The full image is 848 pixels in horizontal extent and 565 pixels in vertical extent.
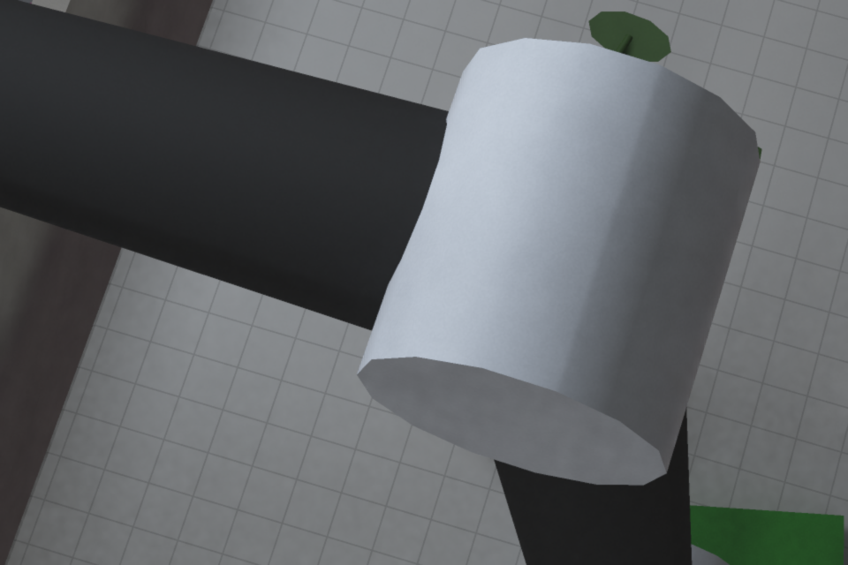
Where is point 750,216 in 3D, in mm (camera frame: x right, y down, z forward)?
(197, -40, 1396)

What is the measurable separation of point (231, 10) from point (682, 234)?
2.714ft

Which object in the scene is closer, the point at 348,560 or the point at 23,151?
the point at 23,151

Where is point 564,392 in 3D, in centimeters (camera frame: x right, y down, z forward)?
(3.8, 3.0, 62.3)

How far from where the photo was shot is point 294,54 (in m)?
1.429

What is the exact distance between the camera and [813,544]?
1308mm

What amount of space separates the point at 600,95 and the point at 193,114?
14.3 centimetres

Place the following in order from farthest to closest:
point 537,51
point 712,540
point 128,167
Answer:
point 712,540 → point 128,167 → point 537,51

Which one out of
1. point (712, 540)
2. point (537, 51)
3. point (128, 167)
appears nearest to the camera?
point (537, 51)

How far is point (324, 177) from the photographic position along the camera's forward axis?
690 millimetres

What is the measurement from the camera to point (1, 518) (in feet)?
4.845

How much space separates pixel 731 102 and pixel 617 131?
78.7cm

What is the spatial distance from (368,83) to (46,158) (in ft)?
2.220

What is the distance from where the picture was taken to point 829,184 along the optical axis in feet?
4.602

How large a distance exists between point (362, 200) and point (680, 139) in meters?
0.097

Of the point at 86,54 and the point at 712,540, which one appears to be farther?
the point at 712,540

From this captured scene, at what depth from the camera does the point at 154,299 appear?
4.517 ft

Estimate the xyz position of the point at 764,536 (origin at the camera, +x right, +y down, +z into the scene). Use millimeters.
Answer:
(193, 144, 1309)

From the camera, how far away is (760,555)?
4.283ft

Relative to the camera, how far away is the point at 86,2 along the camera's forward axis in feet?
4.347

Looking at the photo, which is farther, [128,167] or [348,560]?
[348,560]

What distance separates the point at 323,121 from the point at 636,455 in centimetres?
14.2

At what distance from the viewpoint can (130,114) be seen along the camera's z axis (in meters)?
0.737
